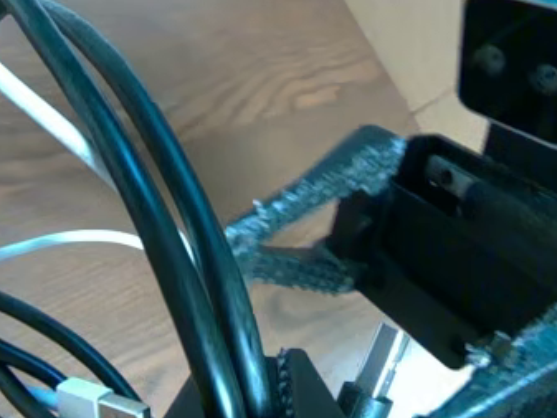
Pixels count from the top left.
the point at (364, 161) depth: 18.4 cm.
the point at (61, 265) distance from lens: 41.5 cm.
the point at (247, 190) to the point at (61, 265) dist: 22.1 cm.
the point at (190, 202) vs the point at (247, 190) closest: The point at (190, 202).
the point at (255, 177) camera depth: 59.5 cm.
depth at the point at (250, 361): 7.2 cm.
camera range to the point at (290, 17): 77.5 cm.
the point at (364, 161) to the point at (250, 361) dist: 12.2 cm.
